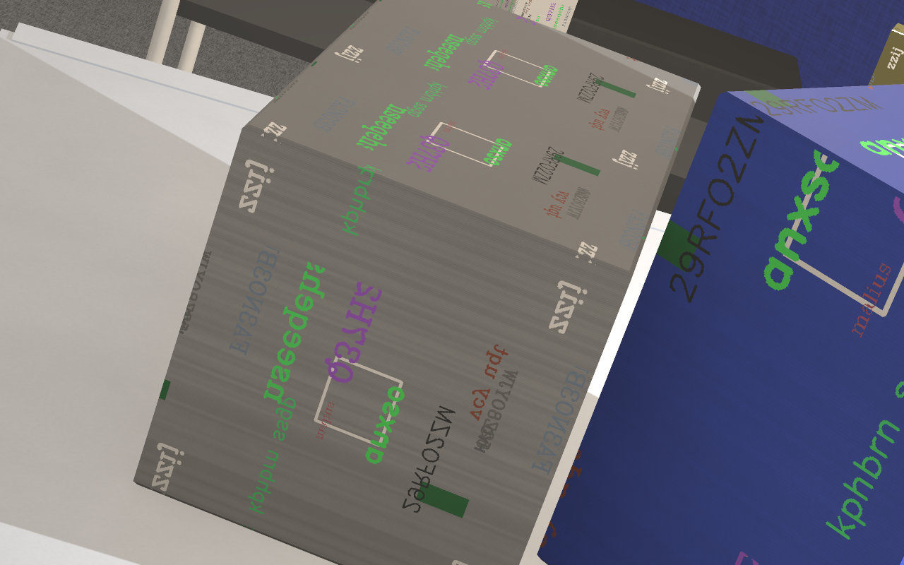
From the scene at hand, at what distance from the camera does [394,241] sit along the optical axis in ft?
1.205

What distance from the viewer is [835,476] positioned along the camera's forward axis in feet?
1.217

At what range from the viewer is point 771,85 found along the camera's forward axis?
3.409 metres

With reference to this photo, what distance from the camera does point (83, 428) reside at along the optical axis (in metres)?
0.405

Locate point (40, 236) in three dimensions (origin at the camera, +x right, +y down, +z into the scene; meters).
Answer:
(-0.087, -0.010, 0.472)

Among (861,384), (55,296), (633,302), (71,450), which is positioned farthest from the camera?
(633,302)

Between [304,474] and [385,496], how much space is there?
0.58 inches

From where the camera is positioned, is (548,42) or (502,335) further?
(548,42)

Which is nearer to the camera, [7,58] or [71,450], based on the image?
[71,450]

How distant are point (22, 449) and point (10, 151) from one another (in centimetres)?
13.3

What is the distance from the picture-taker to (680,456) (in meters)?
0.391

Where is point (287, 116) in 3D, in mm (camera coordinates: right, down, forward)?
(-28, -28, 376)

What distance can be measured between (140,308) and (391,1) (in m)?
0.081

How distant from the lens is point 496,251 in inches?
14.35

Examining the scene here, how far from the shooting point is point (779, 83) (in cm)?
343.5

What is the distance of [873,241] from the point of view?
36.2 centimetres

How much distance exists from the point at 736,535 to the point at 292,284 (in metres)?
0.088
